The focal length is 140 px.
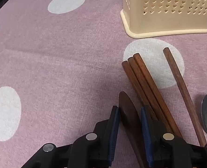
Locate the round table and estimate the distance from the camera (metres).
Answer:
(48, 56), 0.171 metres

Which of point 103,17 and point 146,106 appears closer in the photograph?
point 146,106

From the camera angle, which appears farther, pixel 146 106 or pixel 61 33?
pixel 61 33

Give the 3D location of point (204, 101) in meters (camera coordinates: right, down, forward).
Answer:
(0.091, 0.018, 0.107)

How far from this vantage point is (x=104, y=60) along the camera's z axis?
0.159 metres

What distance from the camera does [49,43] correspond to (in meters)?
0.180

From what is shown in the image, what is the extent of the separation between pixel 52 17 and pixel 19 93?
0.130 meters

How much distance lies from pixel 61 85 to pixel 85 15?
0.115m

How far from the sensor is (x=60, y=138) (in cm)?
12.8

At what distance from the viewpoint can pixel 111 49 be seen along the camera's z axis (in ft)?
0.540

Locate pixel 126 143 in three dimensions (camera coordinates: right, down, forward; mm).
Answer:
(19, 54, 120)

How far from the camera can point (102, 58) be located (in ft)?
0.527

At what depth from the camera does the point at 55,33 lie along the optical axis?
7.41 inches

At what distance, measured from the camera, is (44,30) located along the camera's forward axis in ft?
0.638

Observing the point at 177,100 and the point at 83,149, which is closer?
the point at 83,149

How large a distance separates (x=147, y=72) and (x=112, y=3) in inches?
5.45

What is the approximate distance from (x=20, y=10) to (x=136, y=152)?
316 mm

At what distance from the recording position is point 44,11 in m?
0.217
